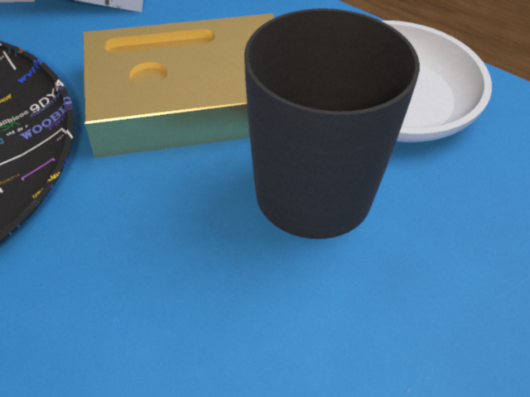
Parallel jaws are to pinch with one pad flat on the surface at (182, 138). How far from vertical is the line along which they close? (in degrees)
90

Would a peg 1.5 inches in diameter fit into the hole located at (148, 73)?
No

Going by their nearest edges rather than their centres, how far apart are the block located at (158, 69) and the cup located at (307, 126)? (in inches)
0.6

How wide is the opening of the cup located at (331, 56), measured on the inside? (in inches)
2.7

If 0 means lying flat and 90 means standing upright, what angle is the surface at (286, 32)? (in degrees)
88

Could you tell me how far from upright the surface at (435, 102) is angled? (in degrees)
90

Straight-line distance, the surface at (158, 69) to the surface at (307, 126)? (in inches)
5.6

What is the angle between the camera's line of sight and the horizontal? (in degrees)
49

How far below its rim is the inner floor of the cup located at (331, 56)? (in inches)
3.1

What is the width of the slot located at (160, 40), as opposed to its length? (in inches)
0.6

